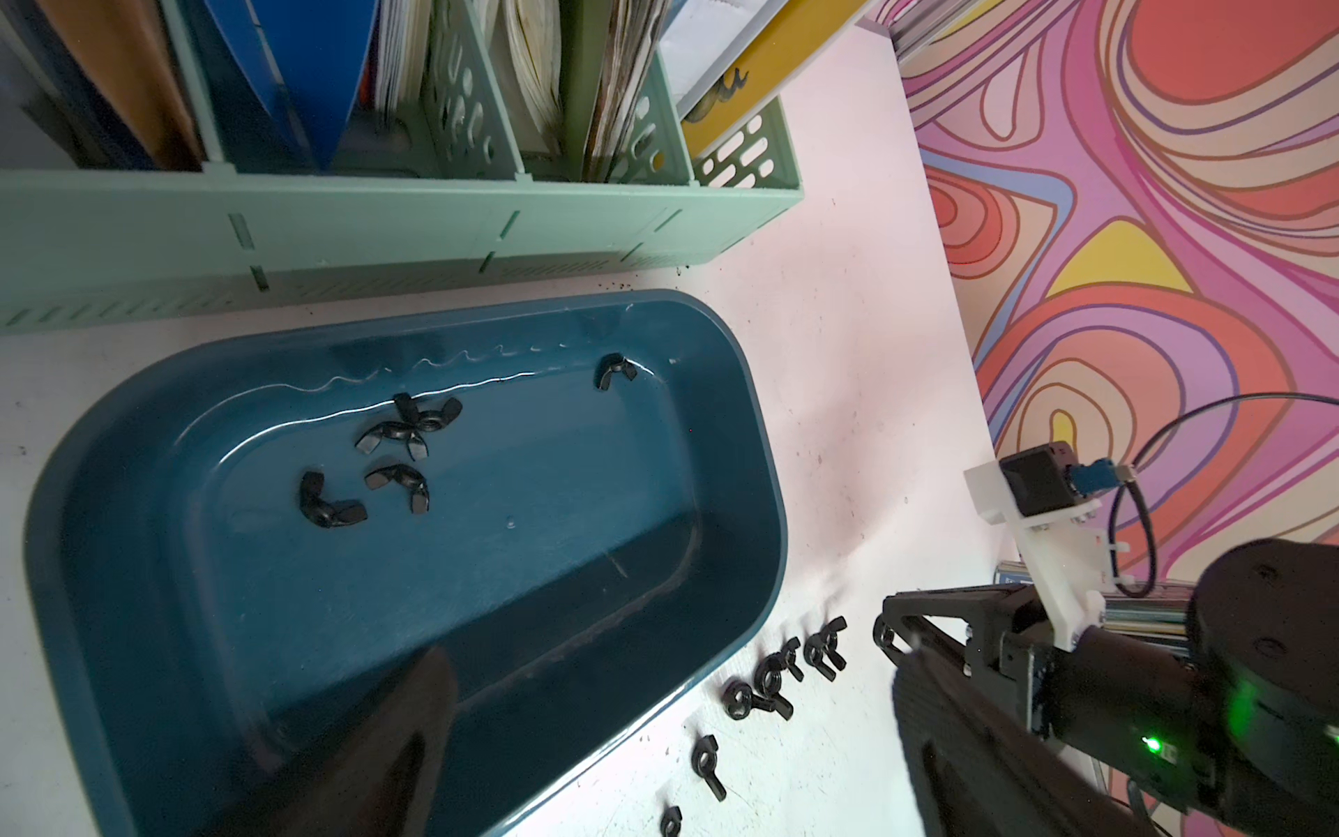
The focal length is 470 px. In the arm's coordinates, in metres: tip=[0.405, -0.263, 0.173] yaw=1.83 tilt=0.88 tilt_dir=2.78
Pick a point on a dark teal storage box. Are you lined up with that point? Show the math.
Dark teal storage box: at (761, 462)
Spot straight below the gripper: (483, 587)
Gap right in the picture ~ 0.125 m
Gap up in the picture ~ 0.056 m
Picture right, in the arm's axes = (cos(yaw), sin(yaw)) = (cos(1.83), sin(1.83)) = (-0.256, 0.967)
Picture up, in the arm's axes = (-sin(yaw), cos(yaw)) = (-0.967, -0.256)
Move = gap right * picture right + gap up * picture up = 0.125 * (-0.256, 0.967) + 0.056 * (-0.967, -0.256) = (-0.086, 0.107) m
Goal = tip + move = (0.405, -0.263) + (-0.086, 0.107) = (0.319, -0.156) m
Length of the move = sqrt((-0.086)**2 + 0.107**2) = 0.137 m
Lined up (within 0.02 m)? 0.137 >= 0.02, so no
